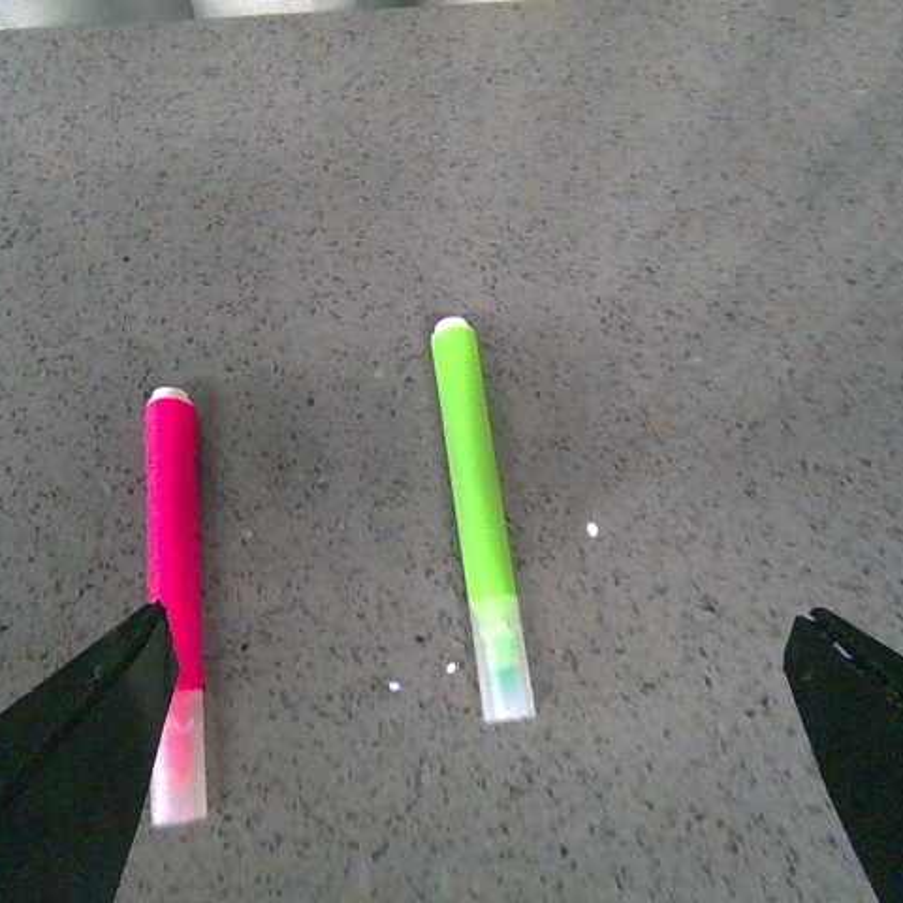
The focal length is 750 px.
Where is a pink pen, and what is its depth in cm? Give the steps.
Location: (172, 497)
Endpoints: (172, 388), (179, 822)
Size in pixels = √((179 − 172)² + (822 − 388)²) = 434 px
True size ≈ 13.0 cm
Distance = focal length × true size / size in pixels = 750 × 13.0 / 434 = 22.5 cm
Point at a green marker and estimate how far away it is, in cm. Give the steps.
Location: (506, 695)
Endpoints: (447, 318), (510, 720)
Size in pixels = √((510 − 447)² + (720 − 318)²) = 407 px
True size ≈ 12.9 cm
Distance = focal length × true size / size in pixels = 750 × 12.9 / 407 = 23.8 cm
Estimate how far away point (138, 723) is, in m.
0.089
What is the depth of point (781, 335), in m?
0.268
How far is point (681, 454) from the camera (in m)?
0.252
